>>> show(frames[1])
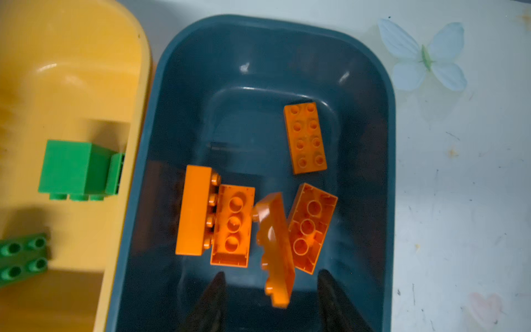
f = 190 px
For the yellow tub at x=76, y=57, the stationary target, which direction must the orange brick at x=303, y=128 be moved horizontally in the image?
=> left
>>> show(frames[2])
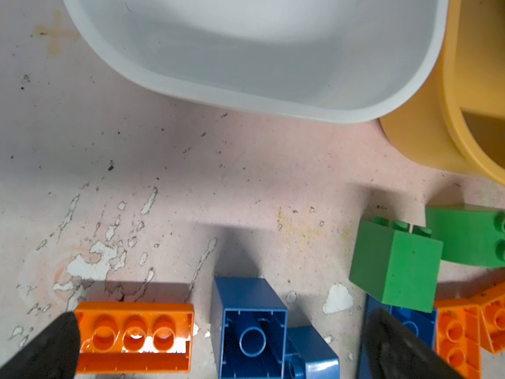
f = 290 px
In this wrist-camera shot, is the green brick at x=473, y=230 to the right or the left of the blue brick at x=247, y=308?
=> right
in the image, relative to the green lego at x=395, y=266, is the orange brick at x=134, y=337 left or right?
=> left
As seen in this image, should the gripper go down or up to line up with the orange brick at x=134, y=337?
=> down
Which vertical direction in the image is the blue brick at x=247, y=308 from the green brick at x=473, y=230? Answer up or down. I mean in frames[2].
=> down
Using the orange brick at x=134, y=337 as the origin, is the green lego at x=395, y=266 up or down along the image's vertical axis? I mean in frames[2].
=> up
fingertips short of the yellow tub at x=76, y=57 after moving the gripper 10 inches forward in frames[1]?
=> no
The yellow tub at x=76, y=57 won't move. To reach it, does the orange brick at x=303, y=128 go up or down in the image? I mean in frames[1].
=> up
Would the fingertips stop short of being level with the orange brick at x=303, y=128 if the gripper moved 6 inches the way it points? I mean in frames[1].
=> no
